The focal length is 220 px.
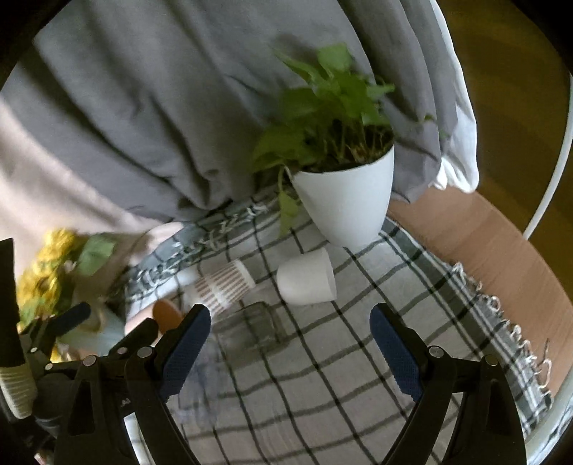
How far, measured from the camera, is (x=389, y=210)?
0.34 m

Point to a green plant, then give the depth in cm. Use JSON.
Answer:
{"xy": [344, 193], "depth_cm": 22.3}

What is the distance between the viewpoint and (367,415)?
0.590ft

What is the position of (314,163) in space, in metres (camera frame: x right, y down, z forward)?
(0.027, -0.085, 0.219)

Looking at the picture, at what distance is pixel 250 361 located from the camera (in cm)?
26.3

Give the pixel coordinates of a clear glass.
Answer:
(256, 327)

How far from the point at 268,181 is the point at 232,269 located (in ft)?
0.60

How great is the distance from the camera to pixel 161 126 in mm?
260

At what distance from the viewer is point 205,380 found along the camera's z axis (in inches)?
10.15

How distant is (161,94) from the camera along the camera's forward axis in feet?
0.64

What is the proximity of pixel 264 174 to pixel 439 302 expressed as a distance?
34.9cm

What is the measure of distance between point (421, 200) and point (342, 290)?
21.9 cm

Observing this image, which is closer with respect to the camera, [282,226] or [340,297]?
[282,226]

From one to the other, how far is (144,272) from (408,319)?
0.49 m

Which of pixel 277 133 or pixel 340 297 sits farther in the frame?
pixel 340 297

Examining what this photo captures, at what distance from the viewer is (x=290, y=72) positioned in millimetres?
245

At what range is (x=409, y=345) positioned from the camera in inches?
2.77

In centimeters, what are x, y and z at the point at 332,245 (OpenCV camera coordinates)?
(6.7, 0.2, 33.4)

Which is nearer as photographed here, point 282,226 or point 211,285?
point 282,226
